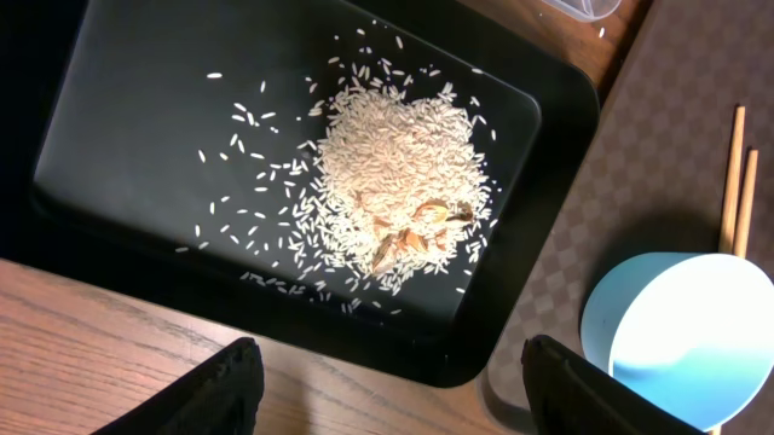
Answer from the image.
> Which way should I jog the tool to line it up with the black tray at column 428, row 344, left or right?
I'm going with right.
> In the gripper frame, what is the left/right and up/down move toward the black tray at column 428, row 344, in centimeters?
Move 2.5 centimeters right and 11.1 centimeters down.
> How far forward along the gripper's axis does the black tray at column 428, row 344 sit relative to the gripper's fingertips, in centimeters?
11.9 centimeters forward.
